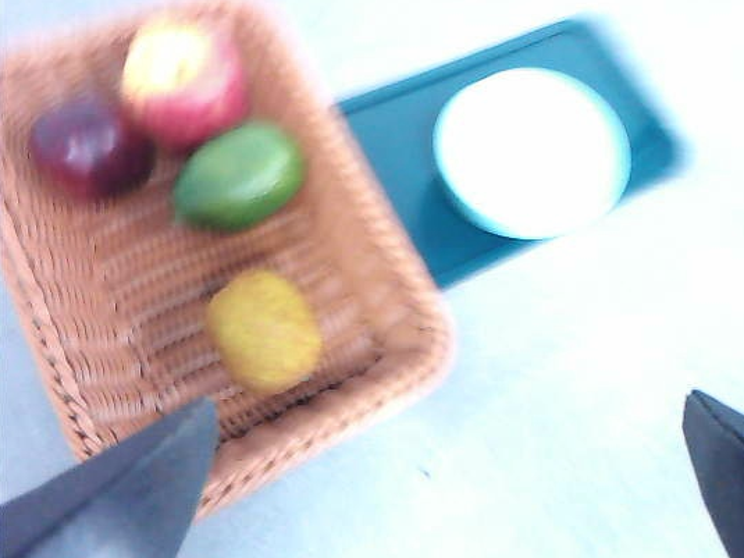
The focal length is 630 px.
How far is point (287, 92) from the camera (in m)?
0.411
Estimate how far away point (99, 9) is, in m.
0.473
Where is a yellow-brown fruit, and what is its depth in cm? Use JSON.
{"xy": [264, 329], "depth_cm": 34.8}
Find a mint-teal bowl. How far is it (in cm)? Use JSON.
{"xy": [533, 152], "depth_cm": 45.2}
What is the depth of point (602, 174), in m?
0.435
